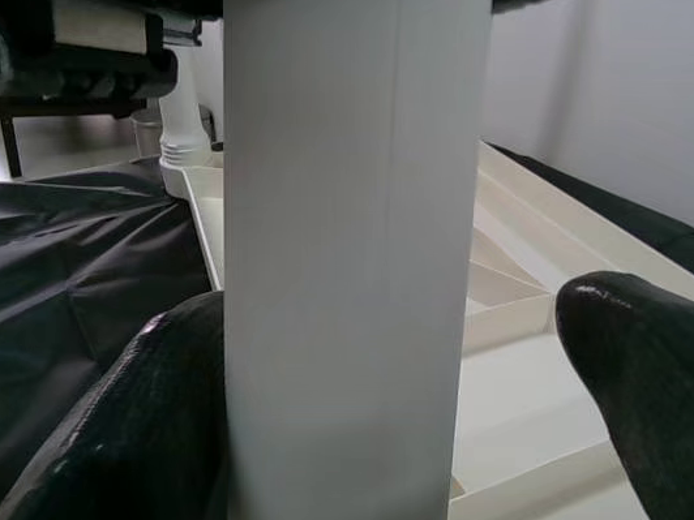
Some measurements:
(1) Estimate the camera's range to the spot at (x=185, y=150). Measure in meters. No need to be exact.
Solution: Depth: 0.52 meters.
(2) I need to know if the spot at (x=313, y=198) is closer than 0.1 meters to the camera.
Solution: Yep
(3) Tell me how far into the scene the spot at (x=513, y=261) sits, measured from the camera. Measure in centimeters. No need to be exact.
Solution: About 43 centimeters.
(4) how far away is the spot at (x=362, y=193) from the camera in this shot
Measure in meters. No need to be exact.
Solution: Around 0.06 meters.
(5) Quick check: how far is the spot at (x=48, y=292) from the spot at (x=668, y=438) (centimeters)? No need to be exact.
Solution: Roughly 40 centimeters in a straight line.
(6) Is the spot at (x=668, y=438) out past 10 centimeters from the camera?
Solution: Nope
